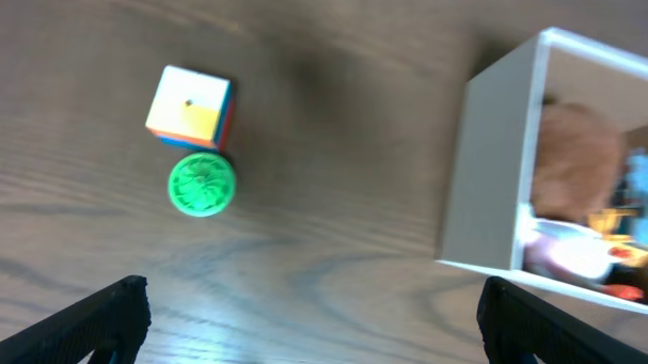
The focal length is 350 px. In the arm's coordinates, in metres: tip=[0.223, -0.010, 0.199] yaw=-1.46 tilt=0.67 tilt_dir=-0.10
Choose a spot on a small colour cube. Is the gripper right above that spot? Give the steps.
Small colour cube: pixel (191, 109)
Where the gripper would land: (266, 258)
Error right in the image ≈ -0.062 m
Error up in the image ≈ 0.111 m
Image right, in the arm's axes = (cos(yaw), sin(yaw)) = (cos(-1.46), sin(-1.46)) = (0.111, -0.994)
Image up, in the arm's axes = (-sin(yaw), cos(yaw)) = (0.994, 0.111)
Move = error right · image right + error up · image up = -0.062 · (0.111, -0.994) + 0.111 · (0.994, 0.111) = (0.103, 0.074) m
New position = tip + move = (0.223, -0.010) + (0.103, 0.074) = (0.326, 0.064) m
Distance to move = √(0.103² + 0.074²) = 0.127 m
Lined up (within 0.02 m)? 0.127 ≥ 0.02, so no
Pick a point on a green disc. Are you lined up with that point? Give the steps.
Green disc: pixel (203, 175)
Where the gripper would land: (266, 258)
Error right in the image ≈ -0.054 m
Error up in the image ≈ 0.065 m
Image right, in the arm's axes = (cos(yaw), sin(yaw)) = (cos(-1.46), sin(-1.46)) = (0.111, -0.994)
Image up, in the arm's axes = (-sin(yaw), cos(yaw)) = (0.994, 0.111)
Move = error right · image right + error up · image up = -0.054 · (0.111, -0.994) + 0.065 · (0.994, 0.111) = (0.059, 0.061) m
New position = tip + move = (0.223, -0.010) + (0.059, 0.061) = (0.282, 0.051) m
Distance to move = √(0.059² + 0.061²) = 0.085 m
Lined up (within 0.02 m)? 0.085 ≥ 0.02, so no
